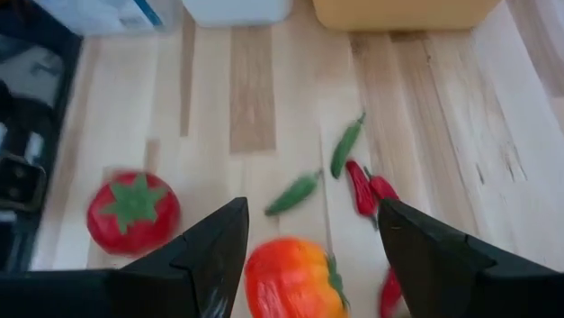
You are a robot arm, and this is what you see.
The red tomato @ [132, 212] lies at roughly 0.213 meters from the camera.
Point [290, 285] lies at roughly 0.174 meters from the camera.
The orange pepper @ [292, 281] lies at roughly 0.175 meters from the camera.
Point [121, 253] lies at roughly 0.217 meters from the camera.
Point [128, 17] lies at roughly 0.327 meters from the camera.
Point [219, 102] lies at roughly 0.311 meters from the camera.
